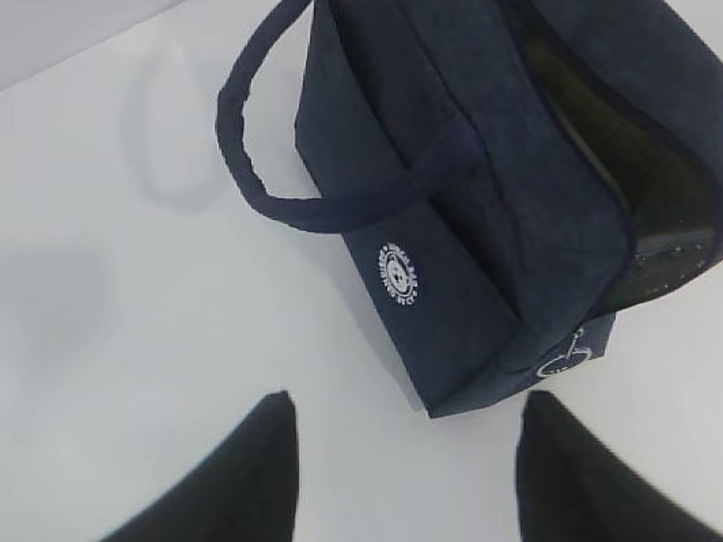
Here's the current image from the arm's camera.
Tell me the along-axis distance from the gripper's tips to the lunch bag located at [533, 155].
11.0 cm forward.
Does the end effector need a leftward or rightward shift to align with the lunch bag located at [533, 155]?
Right!
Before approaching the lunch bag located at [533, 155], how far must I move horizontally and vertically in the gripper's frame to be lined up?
4.1 cm right, 2.8 cm up.
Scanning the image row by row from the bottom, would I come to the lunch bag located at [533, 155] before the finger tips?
No.
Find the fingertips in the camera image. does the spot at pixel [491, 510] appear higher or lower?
Lower.
